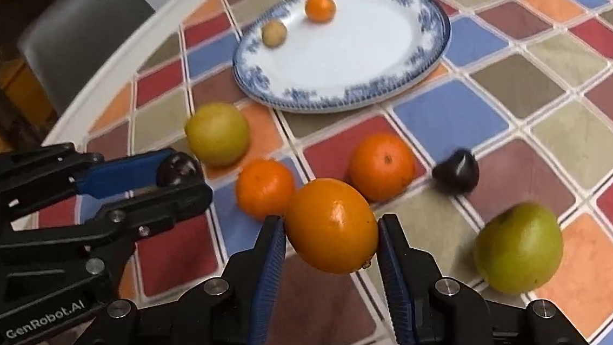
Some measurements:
Which horizontal direction in the camera image points from the small orange seen at (330, 224) toward the large yellow fruit seen at (218, 131): right or left? Left.
Is a rightward move in the image the correct choice for getting from the large yellow fruit seen at (218, 131) to the small orange seen at (330, 224)? Yes.
